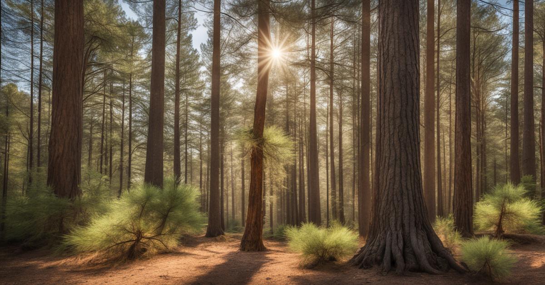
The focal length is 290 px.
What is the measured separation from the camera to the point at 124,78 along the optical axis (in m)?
15.5

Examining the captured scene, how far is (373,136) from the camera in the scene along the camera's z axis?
71.6 feet

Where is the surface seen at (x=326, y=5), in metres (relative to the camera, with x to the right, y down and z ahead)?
(1.45, -3.69, 7.74)

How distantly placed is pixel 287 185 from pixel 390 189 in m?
17.6

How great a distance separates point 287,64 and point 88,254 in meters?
7.39

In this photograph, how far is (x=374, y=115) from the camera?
67.9 feet

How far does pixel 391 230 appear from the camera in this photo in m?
4.30

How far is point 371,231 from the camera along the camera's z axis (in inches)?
188

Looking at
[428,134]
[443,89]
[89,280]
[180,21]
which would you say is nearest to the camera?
[89,280]

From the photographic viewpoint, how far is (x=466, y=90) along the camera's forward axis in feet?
25.0

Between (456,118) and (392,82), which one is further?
(456,118)

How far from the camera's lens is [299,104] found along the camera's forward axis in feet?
64.8

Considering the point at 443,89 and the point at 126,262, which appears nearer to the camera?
the point at 126,262

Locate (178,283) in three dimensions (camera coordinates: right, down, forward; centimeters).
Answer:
(-121, 182, 369)

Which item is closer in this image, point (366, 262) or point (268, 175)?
point (366, 262)

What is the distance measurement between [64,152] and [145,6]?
9712mm

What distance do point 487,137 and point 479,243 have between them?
19.4m

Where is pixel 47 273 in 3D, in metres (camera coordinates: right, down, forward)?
(-3.33, 1.94, 4.24)

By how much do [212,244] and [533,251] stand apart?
829 centimetres

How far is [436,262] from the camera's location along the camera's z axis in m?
4.05

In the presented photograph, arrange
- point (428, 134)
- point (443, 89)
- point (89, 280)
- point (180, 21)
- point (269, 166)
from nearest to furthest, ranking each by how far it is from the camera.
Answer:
point (89, 280) < point (269, 166) < point (428, 134) < point (180, 21) < point (443, 89)

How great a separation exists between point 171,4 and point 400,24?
38.6 feet

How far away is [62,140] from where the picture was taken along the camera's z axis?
7195 millimetres
